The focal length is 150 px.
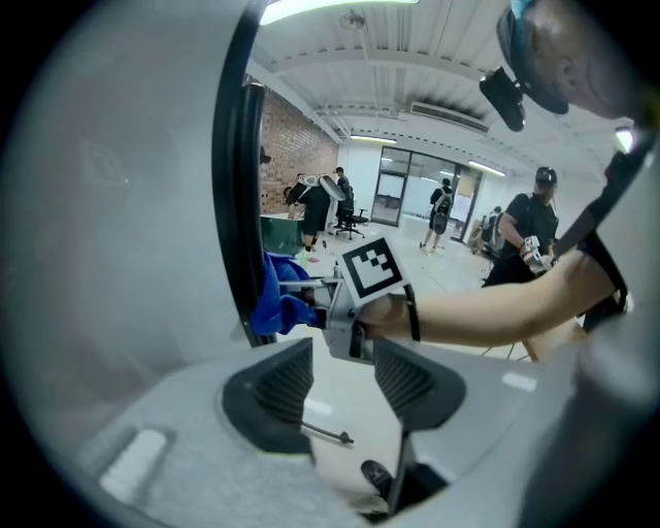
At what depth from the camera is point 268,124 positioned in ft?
5.25

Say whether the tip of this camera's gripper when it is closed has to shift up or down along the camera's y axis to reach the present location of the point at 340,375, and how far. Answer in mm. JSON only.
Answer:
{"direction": "down", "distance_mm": 681}

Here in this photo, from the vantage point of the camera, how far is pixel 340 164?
4.26 metres

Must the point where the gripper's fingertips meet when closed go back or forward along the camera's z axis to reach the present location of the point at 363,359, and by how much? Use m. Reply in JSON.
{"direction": "forward", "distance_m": 0.082}

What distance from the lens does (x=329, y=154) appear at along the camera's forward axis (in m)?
3.68

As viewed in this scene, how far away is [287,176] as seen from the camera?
2388 millimetres

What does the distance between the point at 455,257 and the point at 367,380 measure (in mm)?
3560

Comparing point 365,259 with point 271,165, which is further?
point 271,165

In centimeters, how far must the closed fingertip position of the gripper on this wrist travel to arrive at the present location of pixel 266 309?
13.0

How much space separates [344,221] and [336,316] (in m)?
3.28

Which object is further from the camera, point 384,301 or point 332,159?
point 332,159

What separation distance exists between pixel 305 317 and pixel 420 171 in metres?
5.38

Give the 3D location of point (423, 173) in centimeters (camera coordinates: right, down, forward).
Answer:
(261.3, -272.7, 398.4)

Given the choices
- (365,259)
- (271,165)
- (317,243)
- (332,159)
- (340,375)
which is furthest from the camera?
(332,159)

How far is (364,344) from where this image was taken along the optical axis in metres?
0.20

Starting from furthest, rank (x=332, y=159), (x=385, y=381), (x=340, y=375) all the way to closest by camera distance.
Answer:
(x=332, y=159)
(x=340, y=375)
(x=385, y=381)

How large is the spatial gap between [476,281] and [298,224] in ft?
10.42

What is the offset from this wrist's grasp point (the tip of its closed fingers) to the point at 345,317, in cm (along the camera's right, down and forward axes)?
(0.4, 1.1, 7.5)

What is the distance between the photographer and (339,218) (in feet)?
10.92

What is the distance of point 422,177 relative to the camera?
403.9 cm

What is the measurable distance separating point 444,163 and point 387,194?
206.7cm

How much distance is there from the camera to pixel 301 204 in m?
2.09

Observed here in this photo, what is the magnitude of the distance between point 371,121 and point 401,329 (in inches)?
179.94

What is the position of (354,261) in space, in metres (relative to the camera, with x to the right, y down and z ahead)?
(0.019, -0.003, 0.166)

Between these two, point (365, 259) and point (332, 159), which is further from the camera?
point (332, 159)

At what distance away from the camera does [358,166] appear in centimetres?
420.4

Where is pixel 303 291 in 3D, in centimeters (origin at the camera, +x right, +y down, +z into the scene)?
(-4.6, 3.9, 21.6)
